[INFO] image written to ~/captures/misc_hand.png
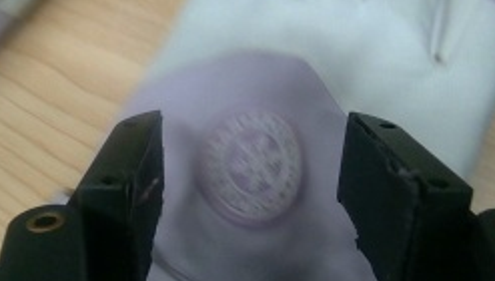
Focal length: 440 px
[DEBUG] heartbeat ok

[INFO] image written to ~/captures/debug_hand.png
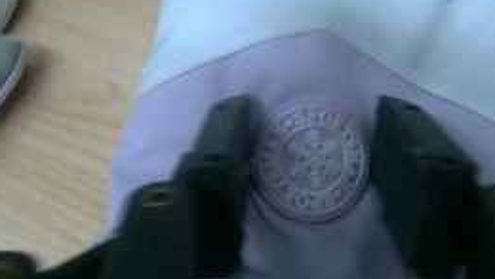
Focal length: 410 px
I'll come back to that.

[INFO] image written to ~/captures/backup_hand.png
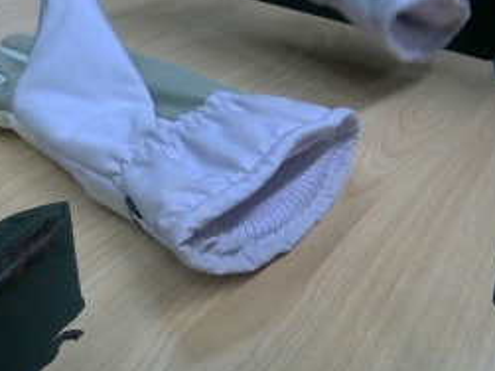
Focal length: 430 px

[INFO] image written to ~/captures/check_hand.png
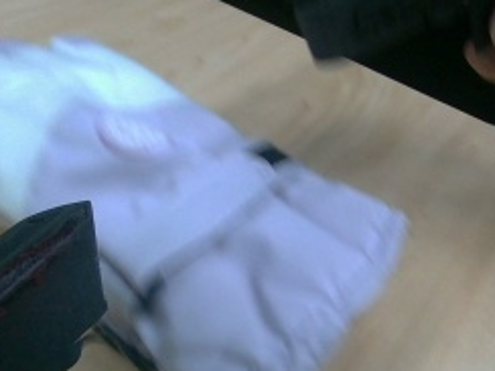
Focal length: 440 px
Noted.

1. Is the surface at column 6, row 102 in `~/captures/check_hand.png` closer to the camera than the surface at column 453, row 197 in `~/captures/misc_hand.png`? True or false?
False
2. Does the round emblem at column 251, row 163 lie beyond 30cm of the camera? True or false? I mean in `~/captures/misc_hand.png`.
False
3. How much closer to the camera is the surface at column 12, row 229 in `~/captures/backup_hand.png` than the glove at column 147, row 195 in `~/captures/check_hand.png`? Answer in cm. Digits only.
9.6
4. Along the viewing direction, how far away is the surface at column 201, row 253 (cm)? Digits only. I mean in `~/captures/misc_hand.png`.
12.9
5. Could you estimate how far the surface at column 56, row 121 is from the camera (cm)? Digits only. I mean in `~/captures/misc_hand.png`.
16.6
